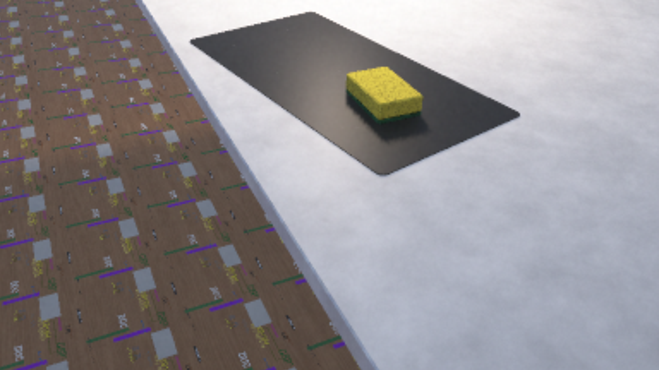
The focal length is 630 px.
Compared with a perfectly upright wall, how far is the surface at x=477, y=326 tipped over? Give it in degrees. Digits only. 90
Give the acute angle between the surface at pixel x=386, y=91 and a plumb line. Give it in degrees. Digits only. 90
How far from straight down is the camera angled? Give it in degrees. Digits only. 55
